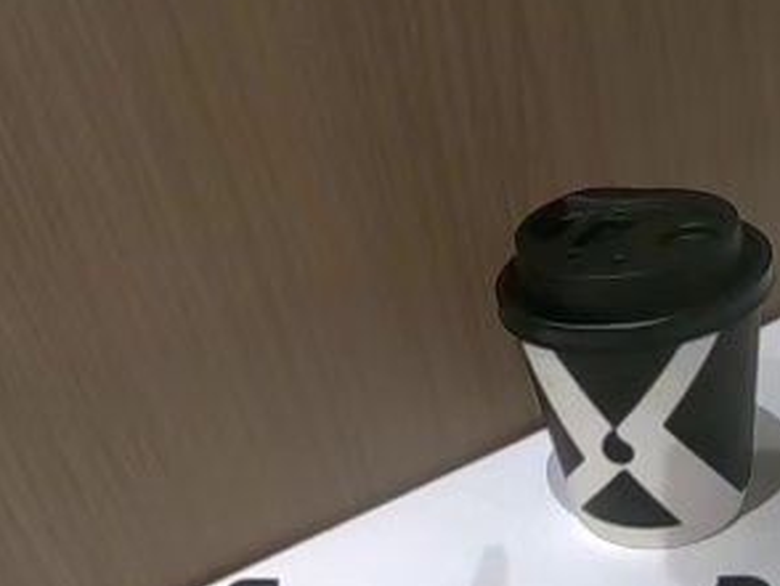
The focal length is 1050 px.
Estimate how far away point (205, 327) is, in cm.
36.4
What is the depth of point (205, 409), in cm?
37.5
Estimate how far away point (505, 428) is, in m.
0.440
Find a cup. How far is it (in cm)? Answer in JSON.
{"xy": [630, 287], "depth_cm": 30.5}
